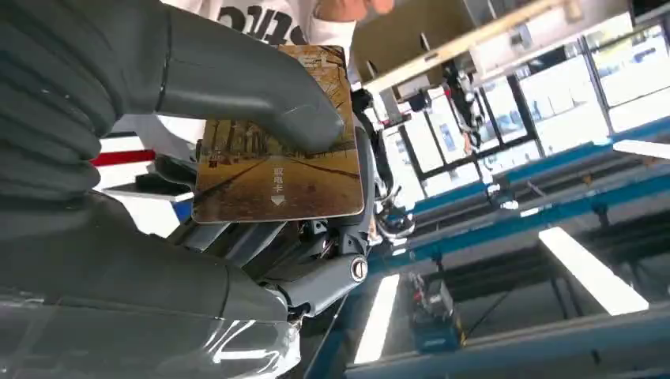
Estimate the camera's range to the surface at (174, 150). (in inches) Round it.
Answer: 51 in
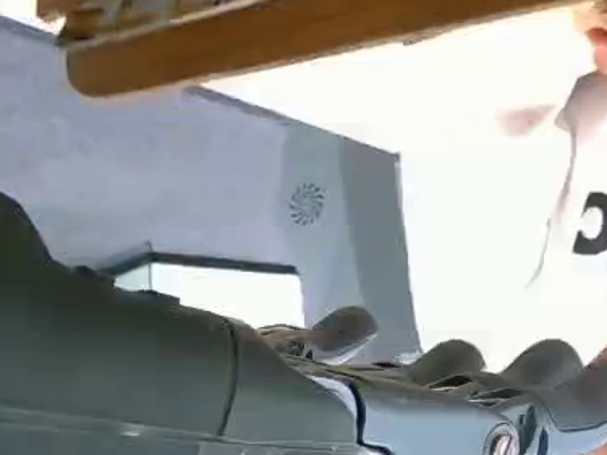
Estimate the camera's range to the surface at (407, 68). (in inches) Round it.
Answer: 18 in
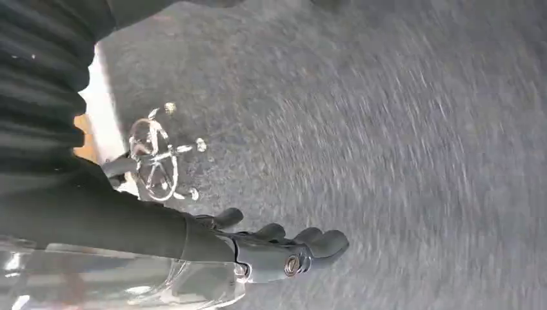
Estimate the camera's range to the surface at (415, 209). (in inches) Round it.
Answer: 23 in
